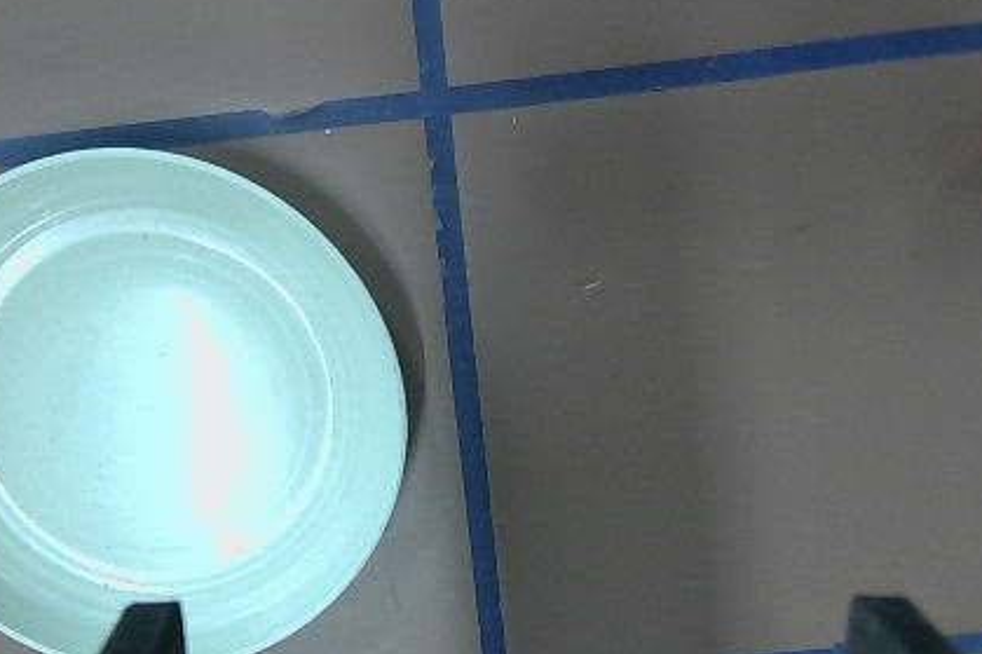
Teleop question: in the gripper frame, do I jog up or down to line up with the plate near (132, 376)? down
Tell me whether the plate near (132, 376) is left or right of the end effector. left
